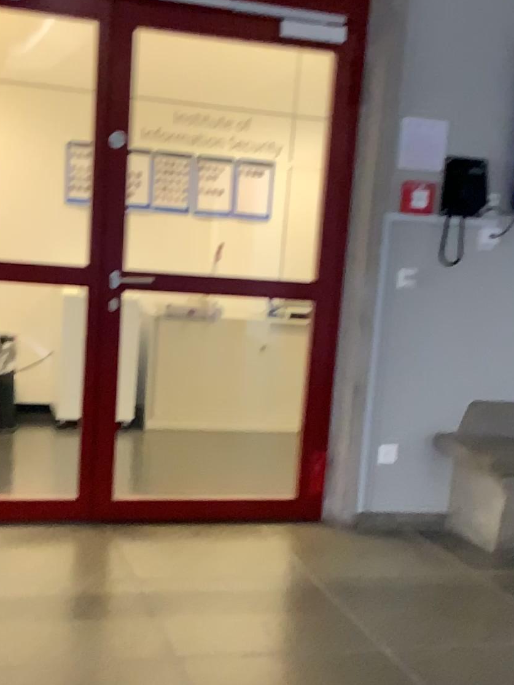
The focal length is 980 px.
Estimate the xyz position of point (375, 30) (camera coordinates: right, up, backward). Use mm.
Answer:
(490, 1288, -4175)

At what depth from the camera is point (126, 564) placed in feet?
11.8

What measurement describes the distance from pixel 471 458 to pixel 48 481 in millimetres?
1874

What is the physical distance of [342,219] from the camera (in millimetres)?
4290

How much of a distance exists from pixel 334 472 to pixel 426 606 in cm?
106

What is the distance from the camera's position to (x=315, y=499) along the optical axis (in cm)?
440

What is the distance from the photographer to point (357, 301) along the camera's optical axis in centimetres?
431

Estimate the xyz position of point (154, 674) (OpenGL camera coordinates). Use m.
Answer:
(-0.29, -0.94, -2.70)

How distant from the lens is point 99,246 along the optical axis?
4060 millimetres

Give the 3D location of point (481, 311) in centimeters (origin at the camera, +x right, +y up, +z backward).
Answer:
(103, 14, -451)

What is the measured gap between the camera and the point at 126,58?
4.06m

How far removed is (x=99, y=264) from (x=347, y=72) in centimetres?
134

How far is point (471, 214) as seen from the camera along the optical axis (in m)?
4.39

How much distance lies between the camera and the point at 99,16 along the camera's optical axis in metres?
3.95

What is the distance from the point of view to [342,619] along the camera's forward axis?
3224mm

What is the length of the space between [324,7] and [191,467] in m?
2.13
